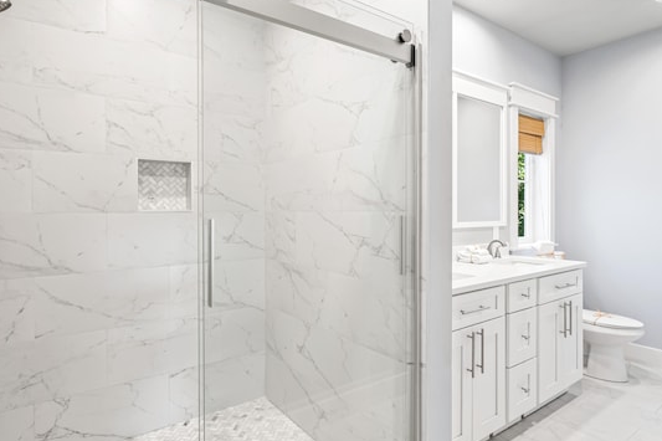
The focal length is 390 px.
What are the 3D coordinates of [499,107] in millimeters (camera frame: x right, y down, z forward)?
(1273, -855, 2950)

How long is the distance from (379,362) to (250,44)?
4.02 ft

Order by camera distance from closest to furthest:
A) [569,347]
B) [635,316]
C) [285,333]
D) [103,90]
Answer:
[285,333] → [103,90] → [569,347] → [635,316]

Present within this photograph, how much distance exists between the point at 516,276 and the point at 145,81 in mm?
2197

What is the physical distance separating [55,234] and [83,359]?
0.63 metres

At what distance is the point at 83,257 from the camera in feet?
6.12

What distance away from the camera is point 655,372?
10.00 feet

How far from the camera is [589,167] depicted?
3.46 meters

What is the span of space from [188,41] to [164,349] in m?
1.68

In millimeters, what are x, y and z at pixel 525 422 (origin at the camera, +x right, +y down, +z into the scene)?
(1123, 1169, 2275)

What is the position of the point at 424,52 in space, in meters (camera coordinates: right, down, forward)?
(0.36, -0.65, 1.51)

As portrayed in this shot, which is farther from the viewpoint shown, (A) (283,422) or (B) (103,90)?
(B) (103,90)

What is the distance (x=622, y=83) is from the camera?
3.26 metres

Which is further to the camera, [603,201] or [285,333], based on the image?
[603,201]

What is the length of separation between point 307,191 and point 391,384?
32.5 inches

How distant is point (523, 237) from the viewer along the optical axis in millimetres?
3373

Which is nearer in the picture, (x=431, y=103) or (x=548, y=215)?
(x=431, y=103)

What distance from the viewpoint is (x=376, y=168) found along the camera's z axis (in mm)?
1496

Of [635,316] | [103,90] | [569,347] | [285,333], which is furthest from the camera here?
[635,316]

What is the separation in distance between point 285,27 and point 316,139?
378mm

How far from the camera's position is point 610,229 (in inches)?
132

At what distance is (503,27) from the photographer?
3.01 m

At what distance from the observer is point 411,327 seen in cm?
154
